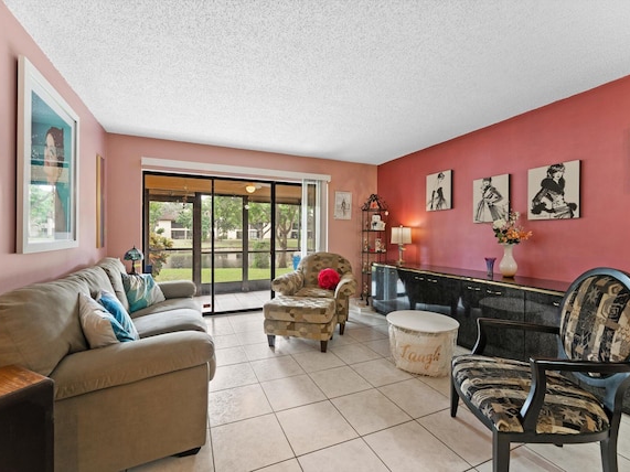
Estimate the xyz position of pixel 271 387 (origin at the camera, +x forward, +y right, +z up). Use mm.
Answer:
(2203, -354, -1232)

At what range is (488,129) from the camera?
3268 mm

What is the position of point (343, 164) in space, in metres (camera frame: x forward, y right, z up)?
(4.80, 0.49, 1.25)

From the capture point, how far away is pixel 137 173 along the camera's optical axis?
350 centimetres

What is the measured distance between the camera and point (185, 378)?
1451 mm

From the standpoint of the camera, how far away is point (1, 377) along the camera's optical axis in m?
1.00

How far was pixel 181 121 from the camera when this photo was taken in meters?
3.01

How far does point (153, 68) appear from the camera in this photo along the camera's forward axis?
204 centimetres

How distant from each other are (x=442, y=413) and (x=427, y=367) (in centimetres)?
47

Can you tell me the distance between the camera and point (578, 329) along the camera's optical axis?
1581mm

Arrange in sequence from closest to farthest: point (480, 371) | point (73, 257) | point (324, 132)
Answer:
point (480, 371) → point (73, 257) → point (324, 132)

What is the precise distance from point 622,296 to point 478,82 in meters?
1.81

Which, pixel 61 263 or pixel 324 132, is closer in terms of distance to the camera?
pixel 61 263

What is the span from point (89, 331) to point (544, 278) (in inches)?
147

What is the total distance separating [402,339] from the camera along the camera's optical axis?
8.08 ft

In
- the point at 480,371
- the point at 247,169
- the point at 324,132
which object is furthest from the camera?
the point at 247,169

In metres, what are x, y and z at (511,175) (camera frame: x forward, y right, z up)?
(3.03, 2.11, 0.65)

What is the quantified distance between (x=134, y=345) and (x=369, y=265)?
391 cm

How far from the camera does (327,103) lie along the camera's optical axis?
8.63 ft

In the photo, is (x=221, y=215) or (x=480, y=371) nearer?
(x=480, y=371)

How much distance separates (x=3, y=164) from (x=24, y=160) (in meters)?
0.13

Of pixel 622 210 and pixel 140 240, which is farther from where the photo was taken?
pixel 140 240

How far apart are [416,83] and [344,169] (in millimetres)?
2523
